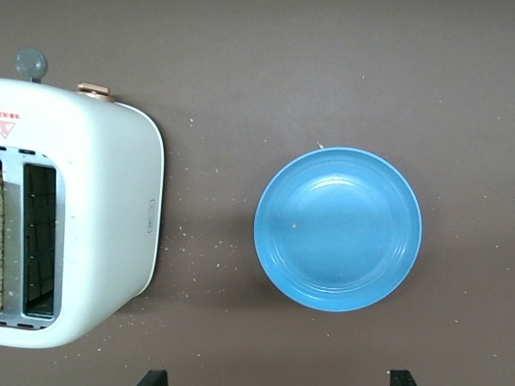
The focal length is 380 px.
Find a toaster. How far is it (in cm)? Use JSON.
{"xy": [78, 156], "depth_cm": 28.8}
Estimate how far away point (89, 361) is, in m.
0.50
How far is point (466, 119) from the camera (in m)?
0.45
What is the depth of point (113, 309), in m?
0.38
